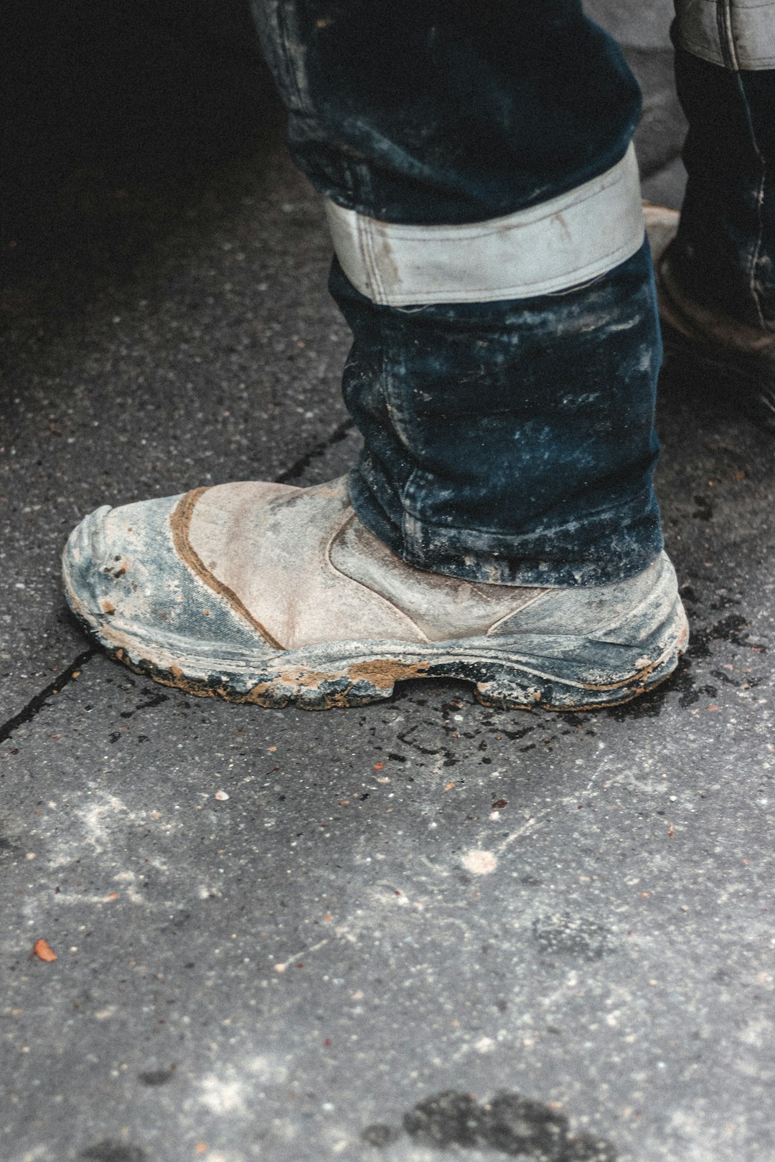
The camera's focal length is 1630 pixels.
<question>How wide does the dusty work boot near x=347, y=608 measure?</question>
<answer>Close to 4.6 inches.</answer>
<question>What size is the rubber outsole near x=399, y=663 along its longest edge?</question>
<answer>About 11.9 inches.</answer>
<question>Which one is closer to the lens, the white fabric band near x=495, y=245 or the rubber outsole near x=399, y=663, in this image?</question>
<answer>The white fabric band is closer.</answer>
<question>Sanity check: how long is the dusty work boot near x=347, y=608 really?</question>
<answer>around 12.5 inches</answer>
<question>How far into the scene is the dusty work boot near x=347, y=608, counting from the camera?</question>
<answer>The depth is 32.8 inches.</answer>
